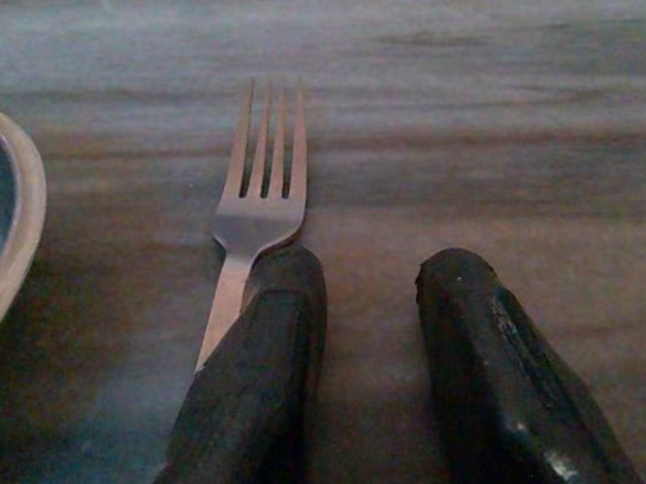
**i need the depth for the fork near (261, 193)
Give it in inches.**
5.1

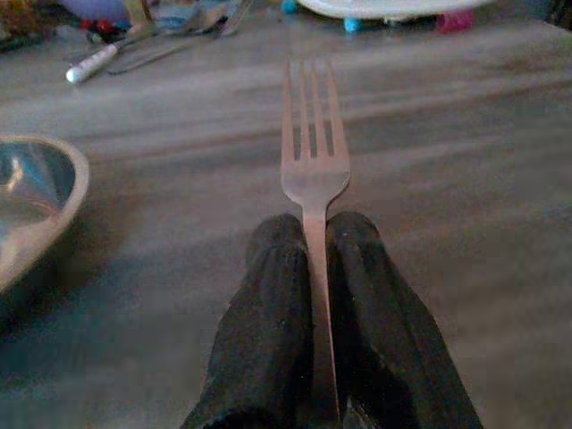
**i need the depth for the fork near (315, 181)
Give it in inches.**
4.6

